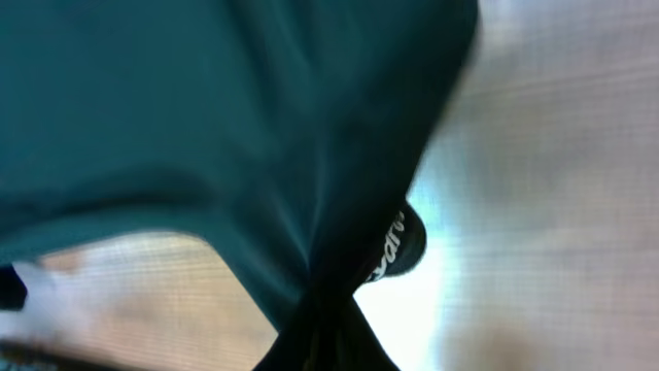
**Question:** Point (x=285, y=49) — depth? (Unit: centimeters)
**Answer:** Around 17.7cm

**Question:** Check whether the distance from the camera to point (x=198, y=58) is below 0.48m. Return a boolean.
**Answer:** True

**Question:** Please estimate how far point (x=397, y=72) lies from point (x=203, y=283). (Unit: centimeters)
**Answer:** Around 22.8cm

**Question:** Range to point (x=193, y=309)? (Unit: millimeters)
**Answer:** Around 301mm

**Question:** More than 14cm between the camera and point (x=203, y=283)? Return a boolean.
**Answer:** True

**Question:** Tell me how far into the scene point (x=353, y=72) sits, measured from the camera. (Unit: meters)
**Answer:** Around 0.170m

